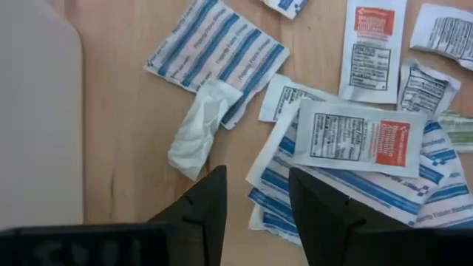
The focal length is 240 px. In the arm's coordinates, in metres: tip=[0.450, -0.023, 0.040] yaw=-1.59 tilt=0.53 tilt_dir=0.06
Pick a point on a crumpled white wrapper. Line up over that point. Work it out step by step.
Crumpled white wrapper: pixel (199, 133)
Where the gripper would land: (259, 177)
Gap right in the picture ≈ -0.032 m
Gap up in the picture ≈ 0.024 m
Picture right, in the arm's axes = (cos(yaw), sin(yaw)) = (cos(-1.59), sin(-1.59)) = (-0.019, -1.000)
Picture up, in the arm's axes = (-sin(yaw), cos(yaw)) = (1.000, -0.019)
Move = gap right × picture right + gap up × picture up = -0.032 × (-0.019, -1.000) + 0.024 × (1.000, -0.019) = (0.025, 0.032) m
New position = tip + move = (0.450, -0.023) + (0.025, 0.032) = (0.475, 0.009) m
Distance to move = √(0.025² + 0.032²) = 0.041 m
Lined up before the move (within 0.02 m)? 0.041 ≥ 0.02, so no
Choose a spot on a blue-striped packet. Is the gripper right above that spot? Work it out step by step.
Blue-striped packet: pixel (273, 184)
Where the gripper would land: (259, 177)
Gap right in the picture ≈ 0.007 m
Gap up in the picture ≈ -0.004 m
Picture right, in the arm's axes = (cos(yaw), sin(yaw)) = (cos(-1.59), sin(-1.59)) = (-0.019, -1.000)
Picture up, in the arm's axes = (-sin(yaw), cos(yaw)) = (1.000, -0.019)
Move = gap right × picture right + gap up × picture up = 0.007 × (-0.019, -1.000) + (-0.004) × (1.000, -0.019) = (-0.004, -0.007) m
New position = tip + move = (0.450, -0.023) + (-0.004, -0.007) = (0.446, -0.030) m
Distance to move = √((-0.004)² + (-0.007)²) = 0.008 m
Lined up (within 0.02 m)? 0.008 < 0.02, so yes
